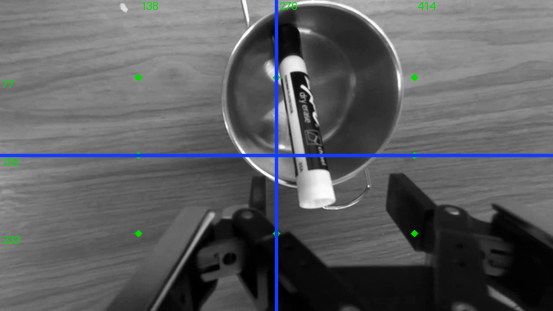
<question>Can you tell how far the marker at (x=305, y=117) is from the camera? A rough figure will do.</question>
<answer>Somewhere near 14 cm.</answer>
